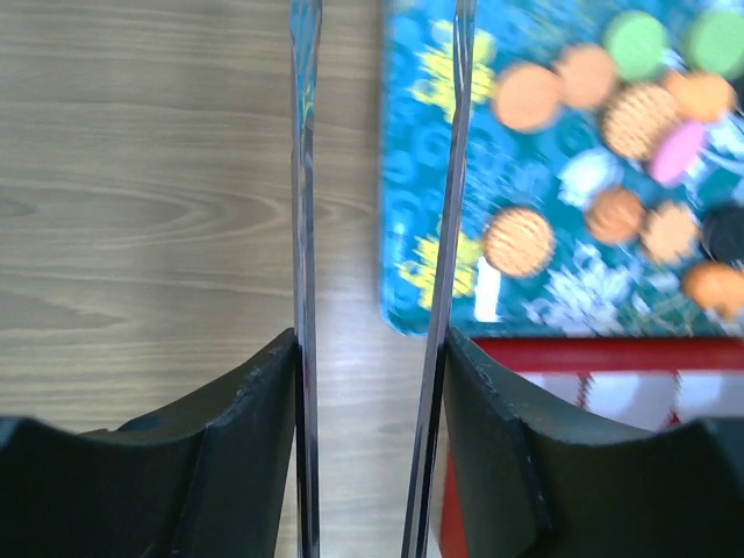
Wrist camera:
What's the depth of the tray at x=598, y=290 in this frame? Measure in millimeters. 343 mm
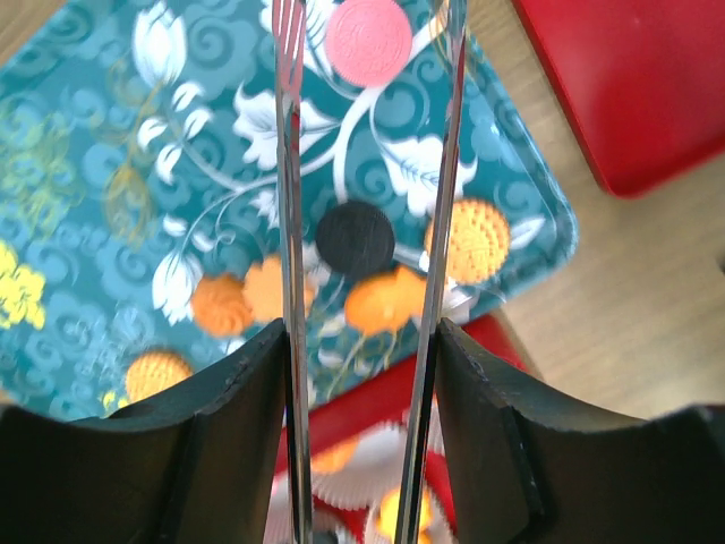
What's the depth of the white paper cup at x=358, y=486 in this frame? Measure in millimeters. 292 mm
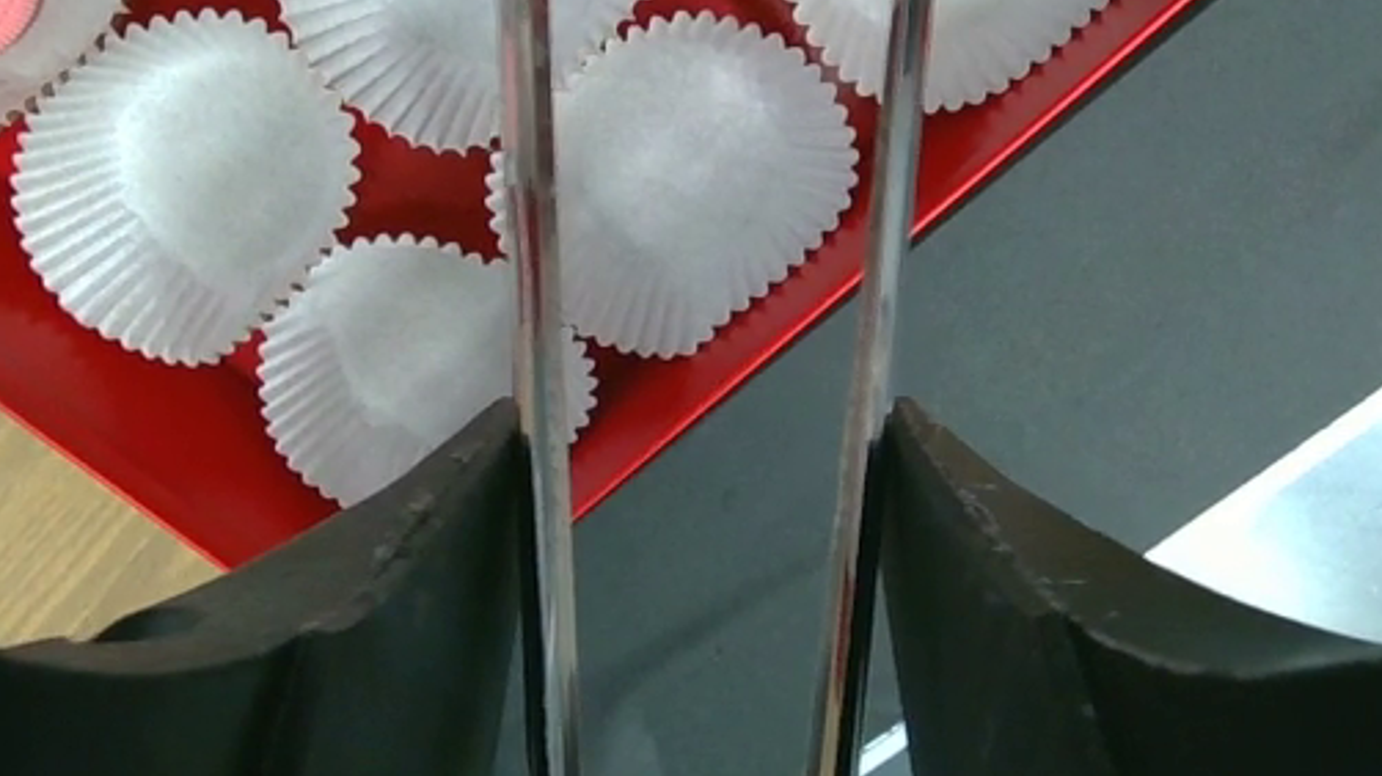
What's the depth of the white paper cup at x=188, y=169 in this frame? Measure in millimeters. 244 mm
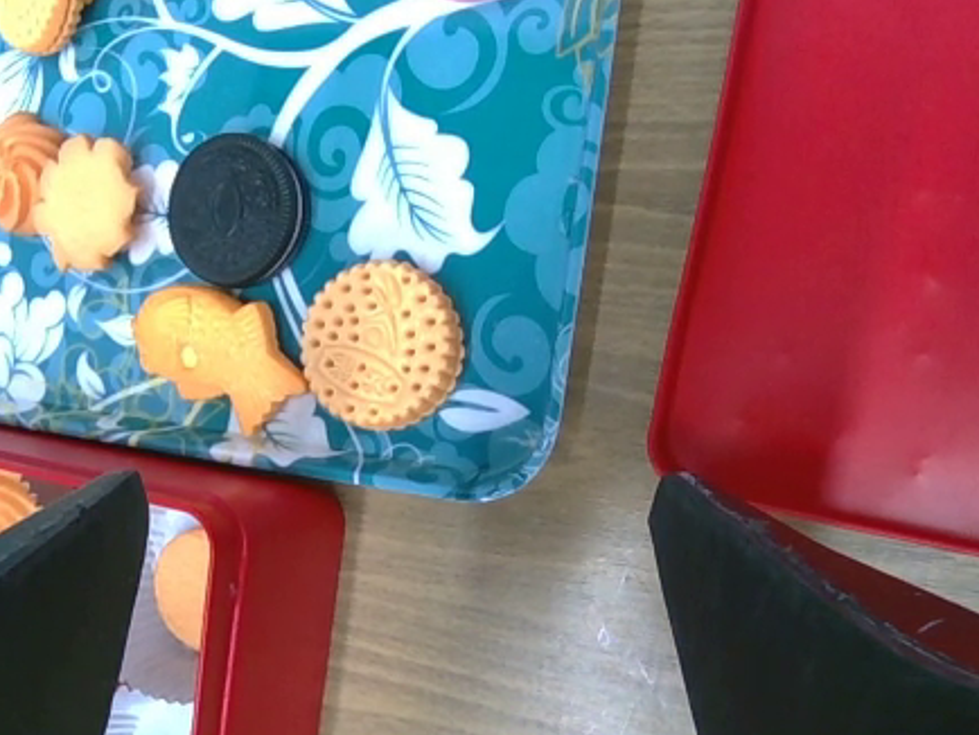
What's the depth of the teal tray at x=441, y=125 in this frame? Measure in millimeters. 250 mm
